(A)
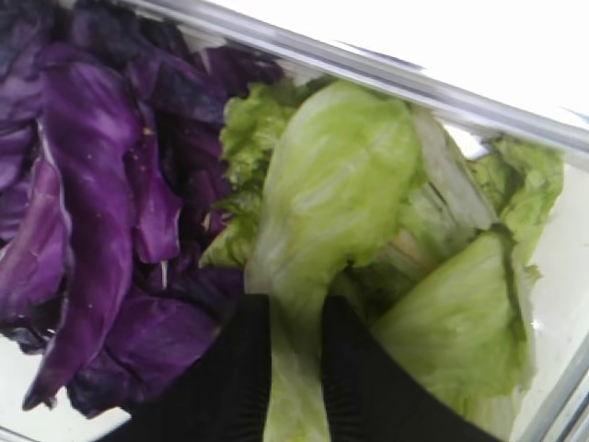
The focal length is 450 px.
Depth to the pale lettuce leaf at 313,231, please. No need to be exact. 0.10 metres
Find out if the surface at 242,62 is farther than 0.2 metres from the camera no
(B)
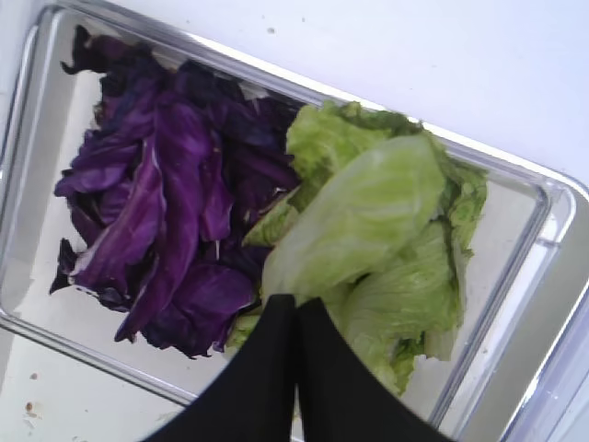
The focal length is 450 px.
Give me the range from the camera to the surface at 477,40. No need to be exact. 0.19 metres
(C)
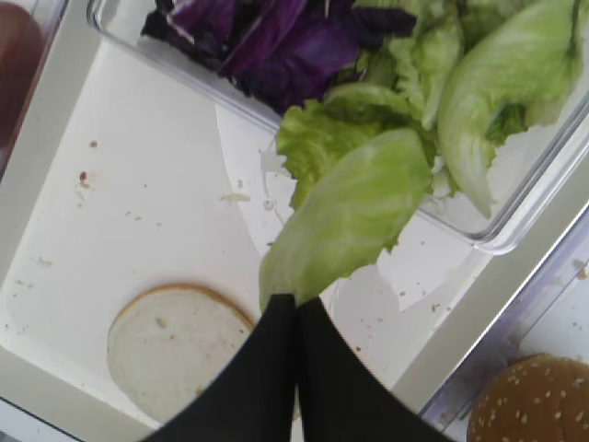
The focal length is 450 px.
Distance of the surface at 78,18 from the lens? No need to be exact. 0.22 metres
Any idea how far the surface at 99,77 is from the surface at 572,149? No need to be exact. 0.24 metres
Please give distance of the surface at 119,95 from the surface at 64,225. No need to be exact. 0.08 metres
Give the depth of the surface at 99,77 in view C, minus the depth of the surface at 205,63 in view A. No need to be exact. 0.11 metres
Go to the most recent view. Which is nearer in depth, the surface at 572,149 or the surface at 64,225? the surface at 572,149
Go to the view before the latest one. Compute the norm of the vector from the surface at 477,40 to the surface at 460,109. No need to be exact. 0.03 metres
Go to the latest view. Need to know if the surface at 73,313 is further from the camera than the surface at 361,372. yes
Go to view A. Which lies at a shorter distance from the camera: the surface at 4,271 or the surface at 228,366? the surface at 228,366
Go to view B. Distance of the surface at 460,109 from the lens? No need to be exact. 0.20 metres
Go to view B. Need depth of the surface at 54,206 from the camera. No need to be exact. 0.23 metres
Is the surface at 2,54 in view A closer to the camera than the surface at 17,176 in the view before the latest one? yes
